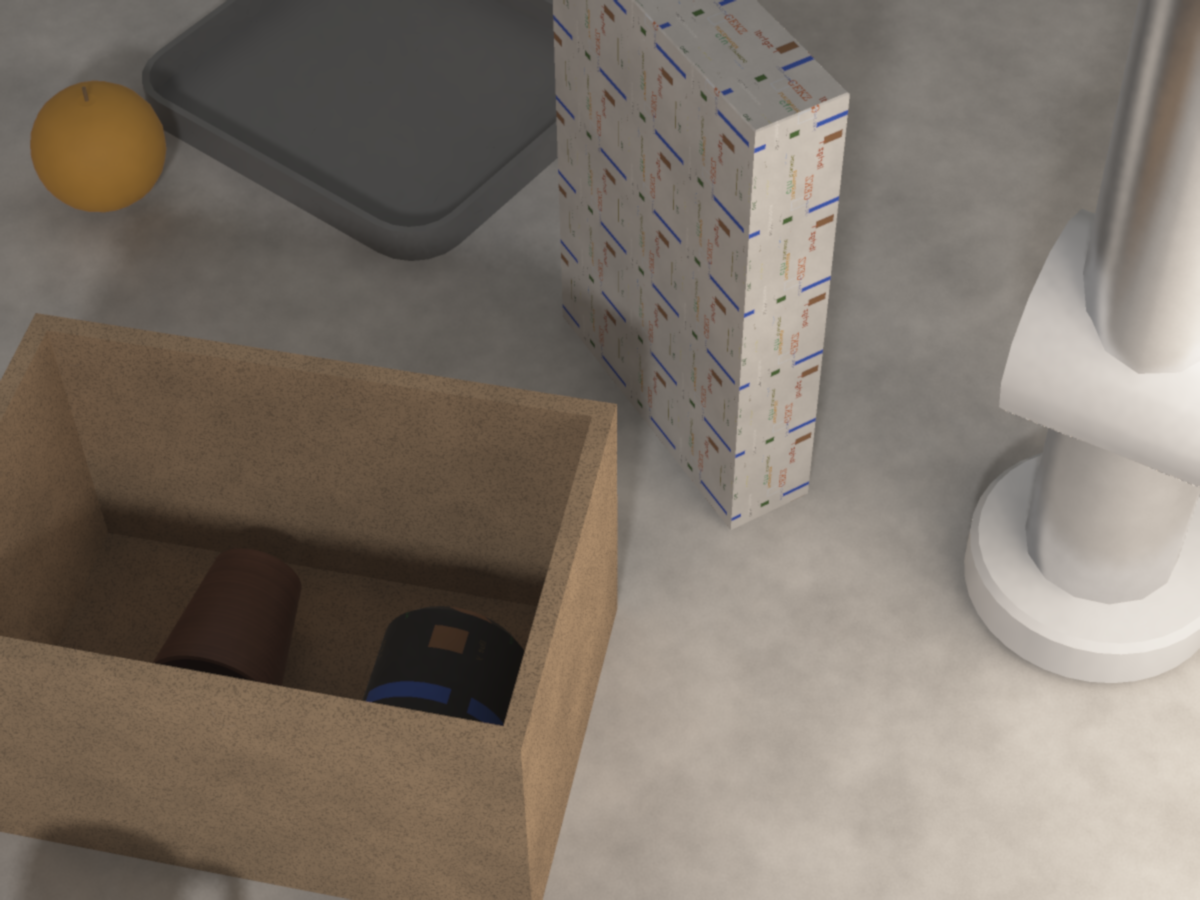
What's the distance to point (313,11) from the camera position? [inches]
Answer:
The camera is 59.3 in from point (313,11).
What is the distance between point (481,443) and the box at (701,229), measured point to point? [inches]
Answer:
6.0 in or so.
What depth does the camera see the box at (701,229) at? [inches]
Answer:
Estimated at 42.7 in.
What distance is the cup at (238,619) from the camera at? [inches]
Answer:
The depth is 43.3 in.
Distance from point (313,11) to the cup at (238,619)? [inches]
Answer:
Roughly 22.2 in in a straight line.
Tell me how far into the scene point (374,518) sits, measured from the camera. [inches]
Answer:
45.3 in from the camera.
